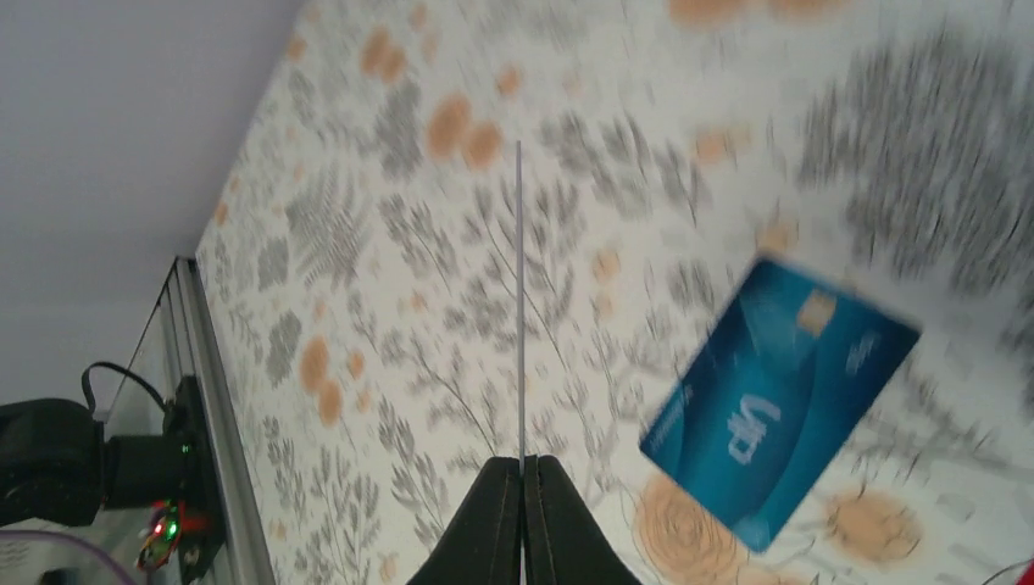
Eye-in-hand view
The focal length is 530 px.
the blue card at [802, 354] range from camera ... 16.7 cm
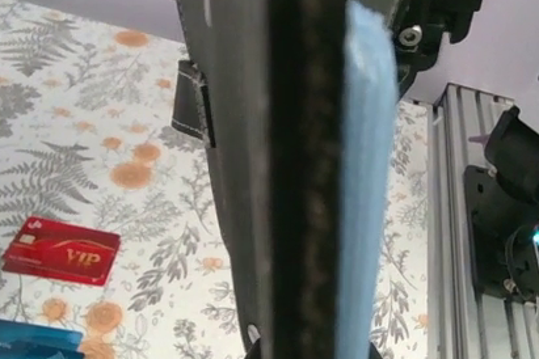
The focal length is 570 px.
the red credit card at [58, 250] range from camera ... 49.5 cm
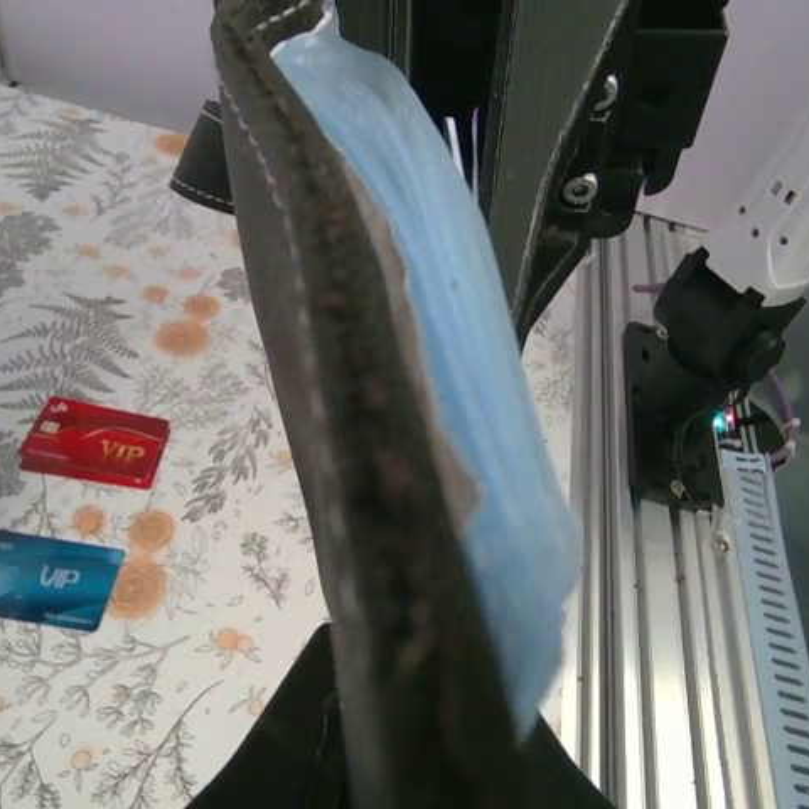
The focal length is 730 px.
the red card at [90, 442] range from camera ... 49.2 cm
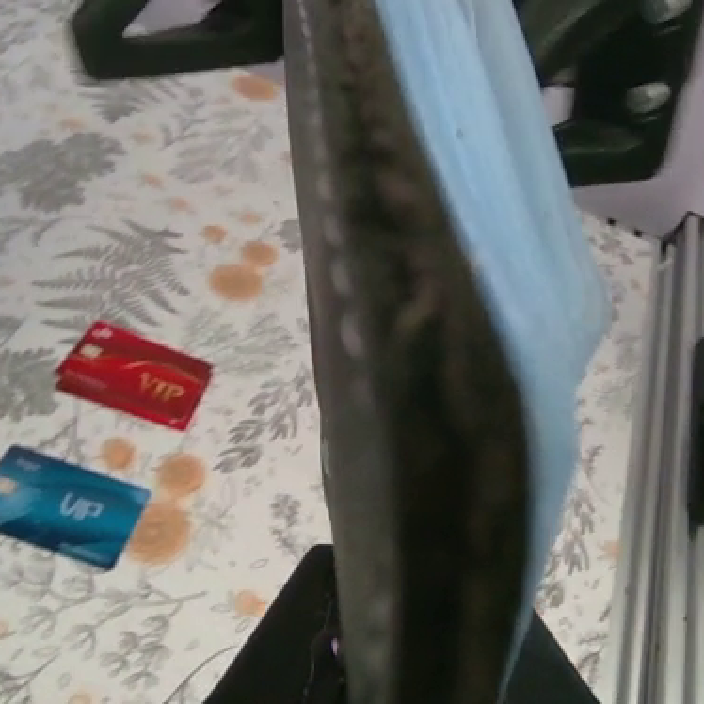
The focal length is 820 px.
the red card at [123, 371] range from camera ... 52.2 cm
